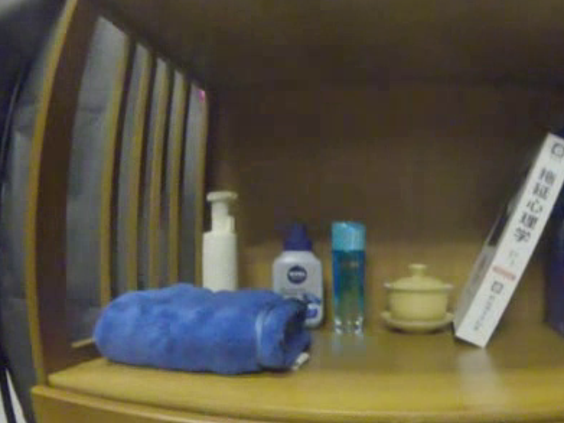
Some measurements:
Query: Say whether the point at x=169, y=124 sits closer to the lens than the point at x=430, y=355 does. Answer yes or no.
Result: No.
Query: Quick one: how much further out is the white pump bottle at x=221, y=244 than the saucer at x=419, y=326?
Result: 8.7 cm.
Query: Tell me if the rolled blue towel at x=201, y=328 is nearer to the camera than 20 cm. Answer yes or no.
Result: No.
